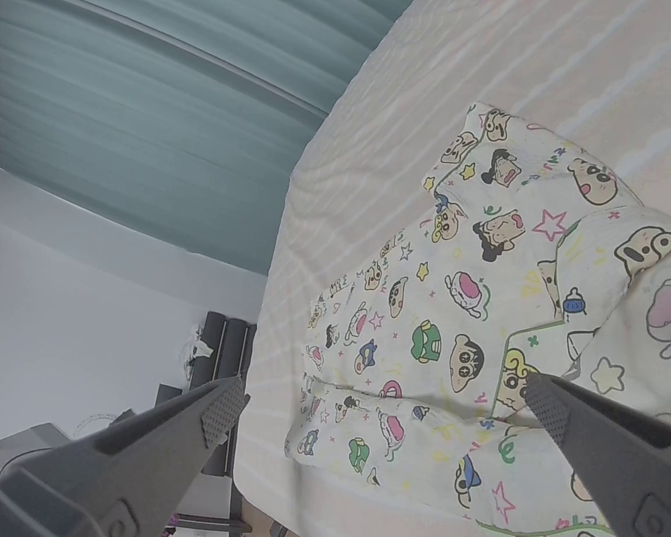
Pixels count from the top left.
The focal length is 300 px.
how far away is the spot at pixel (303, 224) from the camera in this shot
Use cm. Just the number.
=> 96.1
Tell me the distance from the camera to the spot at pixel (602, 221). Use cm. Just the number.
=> 15.2
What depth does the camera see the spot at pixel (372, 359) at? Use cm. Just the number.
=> 39.7
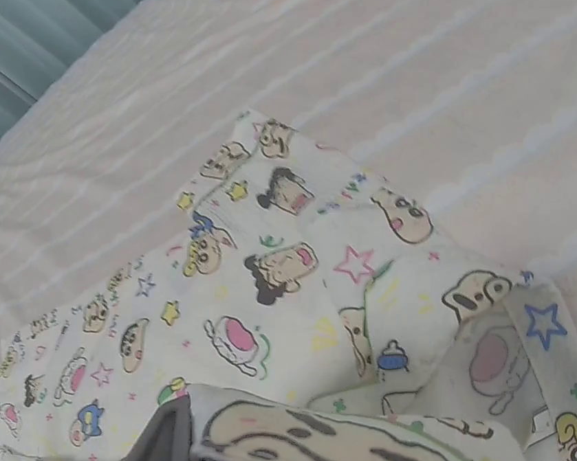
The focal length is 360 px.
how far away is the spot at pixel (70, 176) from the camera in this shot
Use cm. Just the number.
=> 55.8
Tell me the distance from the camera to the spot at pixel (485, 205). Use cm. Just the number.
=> 24.4
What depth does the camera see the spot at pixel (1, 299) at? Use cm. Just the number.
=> 48.2
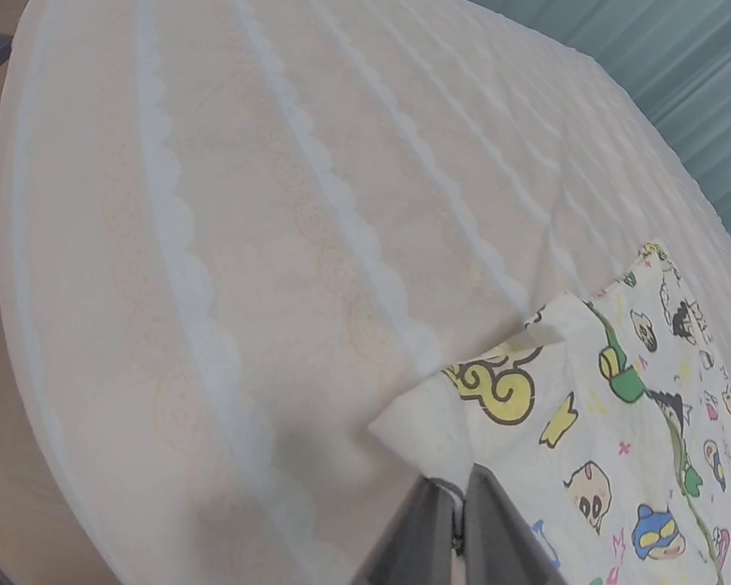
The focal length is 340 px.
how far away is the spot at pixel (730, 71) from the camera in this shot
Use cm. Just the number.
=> 61.4
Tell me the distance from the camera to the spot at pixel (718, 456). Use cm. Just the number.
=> 18.4
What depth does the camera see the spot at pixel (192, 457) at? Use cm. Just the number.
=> 10.8
